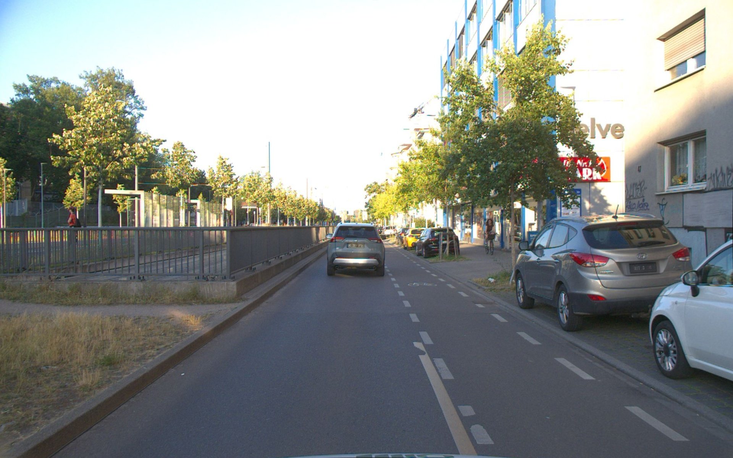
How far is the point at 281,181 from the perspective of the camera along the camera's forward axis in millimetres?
72371

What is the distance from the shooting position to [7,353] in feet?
22.6

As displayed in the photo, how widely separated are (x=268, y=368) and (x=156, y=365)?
1.24m

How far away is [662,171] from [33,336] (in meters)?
15.5

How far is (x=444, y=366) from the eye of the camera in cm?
702

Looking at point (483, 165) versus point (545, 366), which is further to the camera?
point (483, 165)

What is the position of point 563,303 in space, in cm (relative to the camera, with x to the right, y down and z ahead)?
(293, 115, 946)

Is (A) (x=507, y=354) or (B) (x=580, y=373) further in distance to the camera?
(A) (x=507, y=354)

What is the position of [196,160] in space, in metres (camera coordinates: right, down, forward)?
(-9.11, -3.18, 31.84)

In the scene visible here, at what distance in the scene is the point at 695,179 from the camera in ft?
51.4

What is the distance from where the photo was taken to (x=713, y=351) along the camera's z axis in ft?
18.6

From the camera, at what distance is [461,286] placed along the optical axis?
16799 millimetres

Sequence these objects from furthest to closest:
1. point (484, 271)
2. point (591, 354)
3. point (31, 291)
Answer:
1. point (484, 271)
2. point (31, 291)
3. point (591, 354)

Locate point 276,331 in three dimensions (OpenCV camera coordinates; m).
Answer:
(-1.48, 1.56, 9.51)

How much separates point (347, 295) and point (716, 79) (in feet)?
31.9

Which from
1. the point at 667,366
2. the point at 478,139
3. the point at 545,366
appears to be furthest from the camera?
the point at 478,139

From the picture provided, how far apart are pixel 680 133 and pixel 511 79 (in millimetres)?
4717

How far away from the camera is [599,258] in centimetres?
867

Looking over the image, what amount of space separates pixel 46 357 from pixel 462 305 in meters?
7.90

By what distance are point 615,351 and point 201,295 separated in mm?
7609

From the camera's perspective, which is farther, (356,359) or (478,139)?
(478,139)

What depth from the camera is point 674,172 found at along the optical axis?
707 inches

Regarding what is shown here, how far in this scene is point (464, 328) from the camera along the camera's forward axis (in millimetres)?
9779
